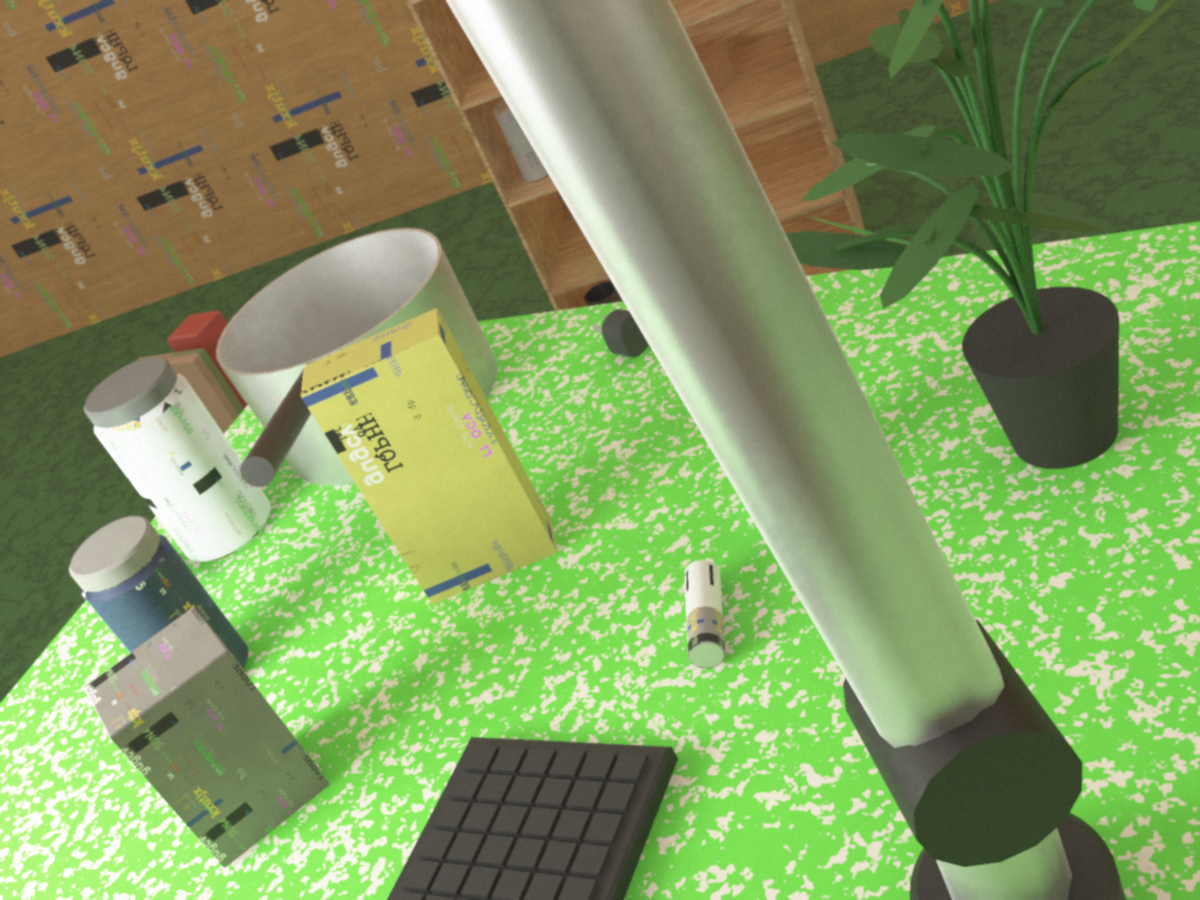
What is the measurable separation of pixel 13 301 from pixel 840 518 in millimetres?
3608

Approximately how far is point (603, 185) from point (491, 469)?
1.733 feet

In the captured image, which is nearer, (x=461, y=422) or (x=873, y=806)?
(x=873, y=806)

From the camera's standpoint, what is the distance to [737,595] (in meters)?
0.812

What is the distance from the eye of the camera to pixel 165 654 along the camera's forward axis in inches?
30.55

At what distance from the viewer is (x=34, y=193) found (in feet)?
11.231

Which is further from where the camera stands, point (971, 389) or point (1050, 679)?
point (971, 389)

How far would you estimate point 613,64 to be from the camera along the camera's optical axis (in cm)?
33.4

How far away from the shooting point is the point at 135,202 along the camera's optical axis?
342.4cm

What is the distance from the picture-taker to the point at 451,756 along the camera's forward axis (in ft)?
2.620

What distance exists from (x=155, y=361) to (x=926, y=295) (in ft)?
1.878

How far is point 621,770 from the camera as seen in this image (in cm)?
71.5

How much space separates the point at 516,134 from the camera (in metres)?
2.205

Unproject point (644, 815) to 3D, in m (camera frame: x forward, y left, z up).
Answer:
(0.692, -0.022, -0.184)

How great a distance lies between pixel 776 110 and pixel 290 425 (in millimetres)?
1383

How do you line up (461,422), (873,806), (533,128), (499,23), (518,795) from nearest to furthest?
(499,23) → (533,128) → (873,806) → (518,795) → (461,422)

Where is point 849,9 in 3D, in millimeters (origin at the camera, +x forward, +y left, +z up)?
(3050, -555, 980)
